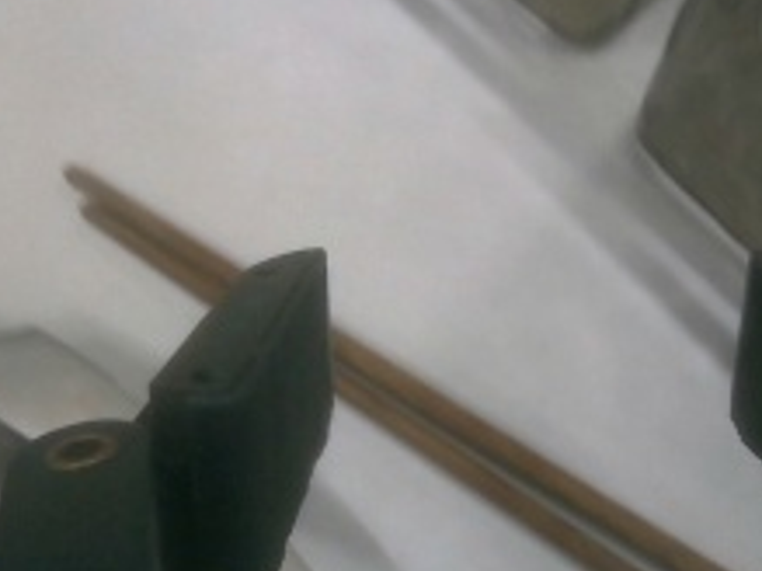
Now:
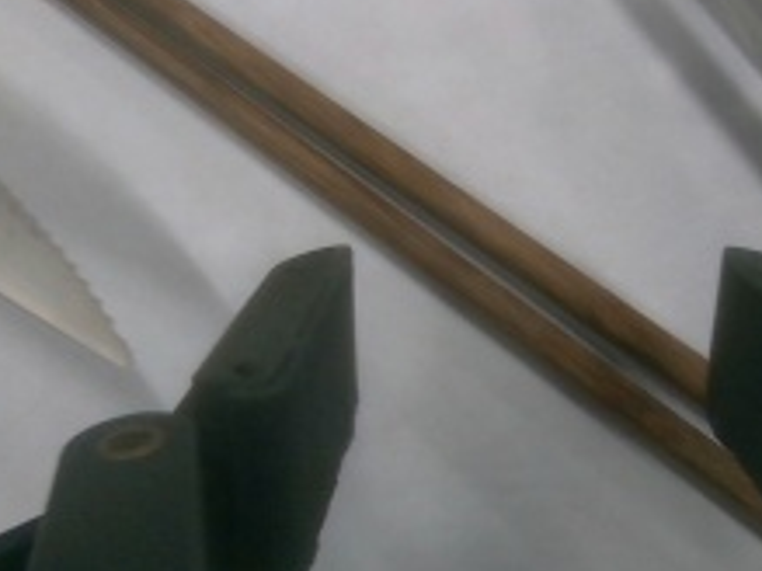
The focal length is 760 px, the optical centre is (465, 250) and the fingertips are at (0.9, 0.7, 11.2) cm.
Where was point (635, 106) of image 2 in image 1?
[685, 387]
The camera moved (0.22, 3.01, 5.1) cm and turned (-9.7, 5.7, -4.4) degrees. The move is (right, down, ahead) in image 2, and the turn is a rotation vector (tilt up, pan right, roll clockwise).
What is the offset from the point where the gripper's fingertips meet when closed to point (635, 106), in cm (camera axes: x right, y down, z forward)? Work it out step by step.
Match in image 1: (685, 387)
Lens distortion: small
Without the rotation = (685, 387) rotated by (9.7, -5.7, 4.4) degrees = (596, 268)
Disparity in y = 268 − 106 = 162 px
Pixels from centre = 268 − 250 = 18 px
Depth = (focal length × move down − pixels from centre × move ahead) / disparity = (760 × 3.01 − 18 × 5.1) / 162 = (2287.6 − 91.8) / 162 = 2195.8 / 162 = 13.6 cm
Right of the camera = (x − centre x) × depth / focal length = (635 − 465) × 13.6 / 760 = 3.0 cm
Down from the camera = (y − centre y) × depth / focal length = (106 − 250) × 13.6 / 760 = -2.6 cm
From the fingertips = (right, down, depth) − fingertips = (3.0, -2.6, 13.6) − (0.9, 0.7, 11.2) = (2.1, -3.3, 2.4) cm
Between the fingers? no
